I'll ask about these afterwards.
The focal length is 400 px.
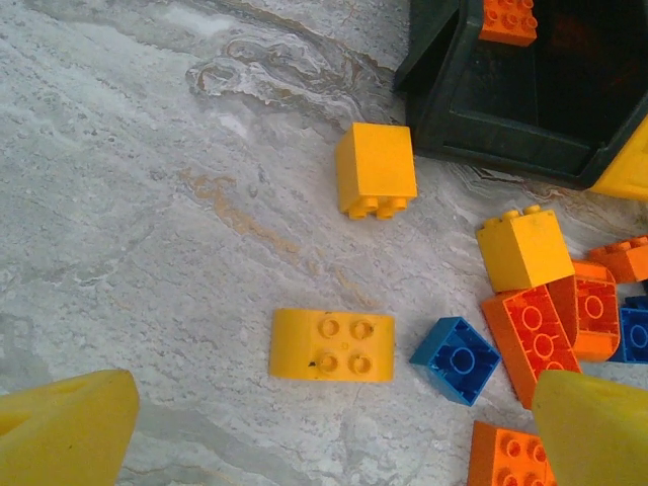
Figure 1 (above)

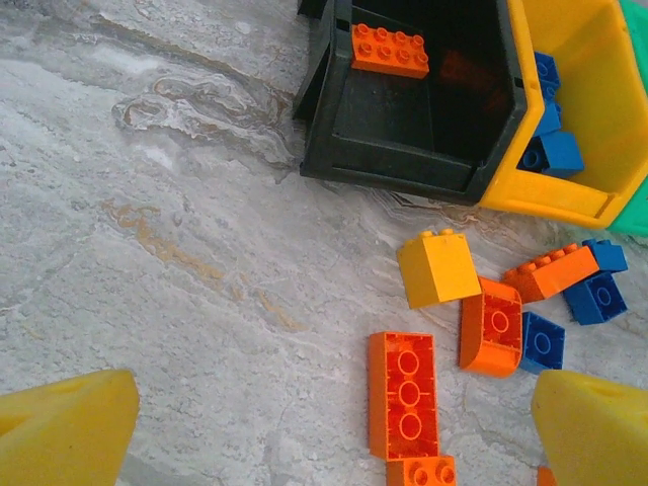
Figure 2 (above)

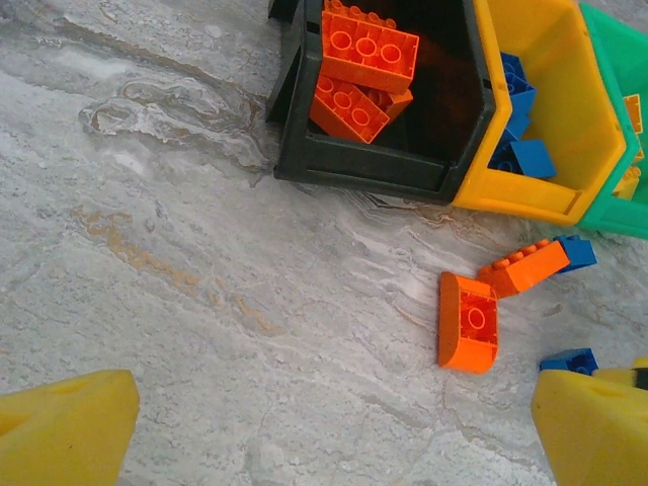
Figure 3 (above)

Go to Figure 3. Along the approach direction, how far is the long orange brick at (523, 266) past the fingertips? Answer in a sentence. The long orange brick at (523, 266) lies ahead of the gripper tips, along the gripper axis, by 168 mm.
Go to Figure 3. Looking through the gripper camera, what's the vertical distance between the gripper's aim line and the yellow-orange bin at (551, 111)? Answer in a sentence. For the arm to point straight at the yellow-orange bin at (551, 111), its up/down shift in the gripper's own frame is 30 mm up.
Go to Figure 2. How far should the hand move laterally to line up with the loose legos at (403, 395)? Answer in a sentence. The off-center distance of the loose legos at (403, 395) from the gripper centerline is 38 mm to the right.
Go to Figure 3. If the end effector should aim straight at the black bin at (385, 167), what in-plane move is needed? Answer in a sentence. Depth aside, aligning with the black bin at (385, 167) needs a move of 30 mm to the right and 11 mm up.
